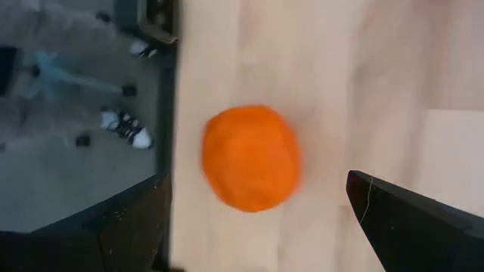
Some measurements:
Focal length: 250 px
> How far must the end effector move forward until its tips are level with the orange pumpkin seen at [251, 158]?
3.6cm
